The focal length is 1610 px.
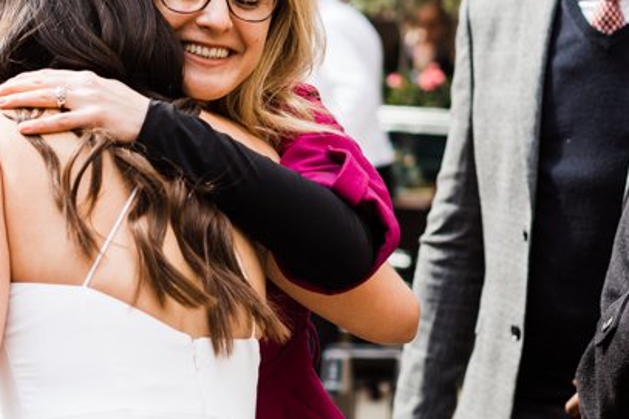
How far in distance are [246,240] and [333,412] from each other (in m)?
0.42

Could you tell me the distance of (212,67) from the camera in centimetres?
240

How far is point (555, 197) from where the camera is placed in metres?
3.11

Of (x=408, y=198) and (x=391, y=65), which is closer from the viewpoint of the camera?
(x=408, y=198)

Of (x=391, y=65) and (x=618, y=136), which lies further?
(x=391, y=65)

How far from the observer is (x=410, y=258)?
7.04 meters

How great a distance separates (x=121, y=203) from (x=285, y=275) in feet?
1.06

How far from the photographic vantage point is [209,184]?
2115 mm

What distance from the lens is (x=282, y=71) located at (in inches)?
100

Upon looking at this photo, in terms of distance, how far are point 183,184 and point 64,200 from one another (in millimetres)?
170

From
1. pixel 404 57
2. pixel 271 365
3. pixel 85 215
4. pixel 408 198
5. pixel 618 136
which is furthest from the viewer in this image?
pixel 404 57

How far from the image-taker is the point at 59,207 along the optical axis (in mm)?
2025

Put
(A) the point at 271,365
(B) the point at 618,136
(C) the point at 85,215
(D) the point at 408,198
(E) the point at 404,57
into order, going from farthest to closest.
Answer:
(E) the point at 404,57
(D) the point at 408,198
(B) the point at 618,136
(A) the point at 271,365
(C) the point at 85,215

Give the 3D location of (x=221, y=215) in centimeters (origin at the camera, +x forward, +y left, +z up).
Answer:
(215, 12, -1)

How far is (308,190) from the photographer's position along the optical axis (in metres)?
2.19

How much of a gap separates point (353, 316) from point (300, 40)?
0.44 m

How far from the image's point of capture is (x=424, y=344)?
10.9 feet

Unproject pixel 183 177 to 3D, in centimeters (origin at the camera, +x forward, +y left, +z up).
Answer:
(212, 17, 4)

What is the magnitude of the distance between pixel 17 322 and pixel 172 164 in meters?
0.29

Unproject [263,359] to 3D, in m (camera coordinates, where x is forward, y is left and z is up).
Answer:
(2.45, 0.08, -0.23)

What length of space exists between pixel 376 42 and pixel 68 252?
17.0 feet

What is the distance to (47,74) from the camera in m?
2.09

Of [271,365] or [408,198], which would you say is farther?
[408,198]
